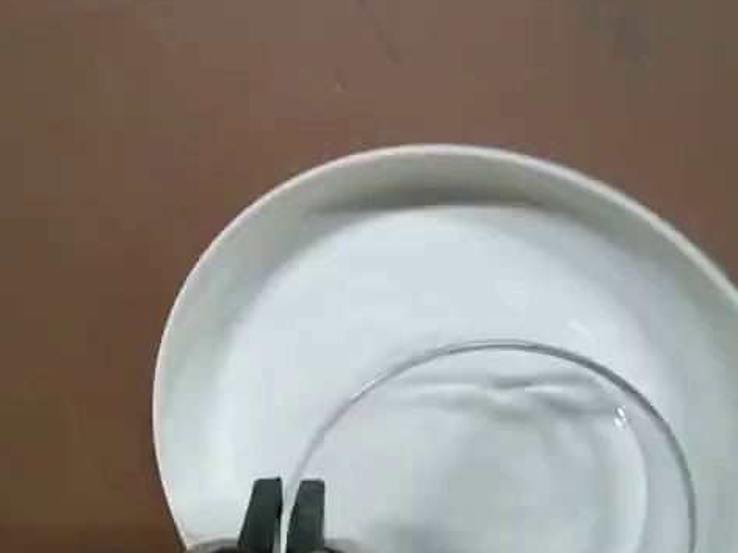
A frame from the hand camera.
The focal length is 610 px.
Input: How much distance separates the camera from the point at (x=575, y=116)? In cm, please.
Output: 16.5 centimeters.
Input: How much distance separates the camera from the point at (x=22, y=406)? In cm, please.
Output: 24.7 centimeters.
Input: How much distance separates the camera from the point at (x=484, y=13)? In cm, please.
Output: 16.8 centimeters.
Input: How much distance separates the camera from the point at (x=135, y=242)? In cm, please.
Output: 21.5 centimeters.
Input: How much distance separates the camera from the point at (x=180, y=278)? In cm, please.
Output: 21.2 centimeters.
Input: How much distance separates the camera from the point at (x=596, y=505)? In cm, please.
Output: 17.6 centimeters.
